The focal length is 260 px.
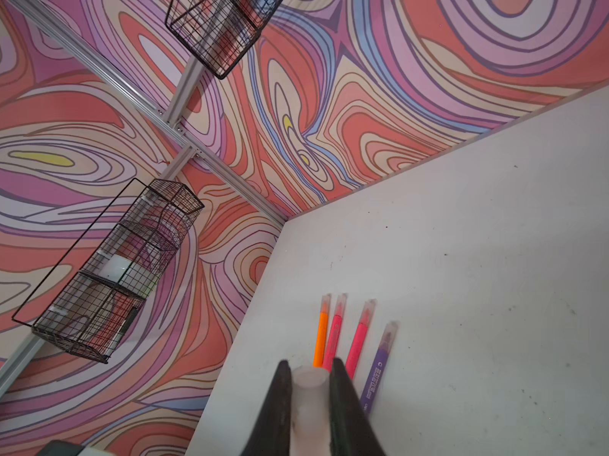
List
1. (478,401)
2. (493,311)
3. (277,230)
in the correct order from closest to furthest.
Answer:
(478,401), (493,311), (277,230)

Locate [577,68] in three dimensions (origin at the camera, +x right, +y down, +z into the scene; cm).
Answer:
(40.9, -22.3, 37.5)

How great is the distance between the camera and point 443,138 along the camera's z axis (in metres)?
0.527

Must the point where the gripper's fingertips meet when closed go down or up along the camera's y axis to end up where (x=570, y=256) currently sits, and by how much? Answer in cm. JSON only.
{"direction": "up", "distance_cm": 2.2}

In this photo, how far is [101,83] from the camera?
68.4 cm

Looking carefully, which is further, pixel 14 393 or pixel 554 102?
pixel 14 393

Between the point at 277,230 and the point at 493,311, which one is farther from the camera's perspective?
the point at 277,230

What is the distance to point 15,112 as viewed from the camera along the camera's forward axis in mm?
568

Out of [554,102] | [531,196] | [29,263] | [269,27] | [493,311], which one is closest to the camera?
[493,311]

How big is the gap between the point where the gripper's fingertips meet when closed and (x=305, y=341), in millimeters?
434

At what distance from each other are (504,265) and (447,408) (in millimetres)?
175

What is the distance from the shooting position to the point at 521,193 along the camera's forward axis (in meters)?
0.353

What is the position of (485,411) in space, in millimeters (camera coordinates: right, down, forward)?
(184, 174, 255)

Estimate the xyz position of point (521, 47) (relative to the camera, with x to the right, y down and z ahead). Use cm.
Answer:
(33.2, -25.7, 38.3)

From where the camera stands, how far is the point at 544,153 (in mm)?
361

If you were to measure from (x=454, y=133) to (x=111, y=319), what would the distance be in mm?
824

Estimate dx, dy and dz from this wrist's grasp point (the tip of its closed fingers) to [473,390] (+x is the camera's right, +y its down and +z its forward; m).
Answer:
(0.180, 0.113, 0.176)

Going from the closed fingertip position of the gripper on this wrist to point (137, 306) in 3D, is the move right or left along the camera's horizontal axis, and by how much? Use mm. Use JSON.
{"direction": "left", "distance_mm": 353}

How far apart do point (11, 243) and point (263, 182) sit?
584 mm

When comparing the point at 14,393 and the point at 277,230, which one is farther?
the point at 277,230

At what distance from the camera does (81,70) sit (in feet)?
2.167

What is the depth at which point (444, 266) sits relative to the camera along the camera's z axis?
0.376 metres

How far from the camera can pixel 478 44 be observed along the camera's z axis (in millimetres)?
399

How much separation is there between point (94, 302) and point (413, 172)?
0.746 metres

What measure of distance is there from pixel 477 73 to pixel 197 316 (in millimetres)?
815

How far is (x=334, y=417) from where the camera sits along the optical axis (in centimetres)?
7.4

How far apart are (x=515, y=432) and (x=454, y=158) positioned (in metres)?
0.404
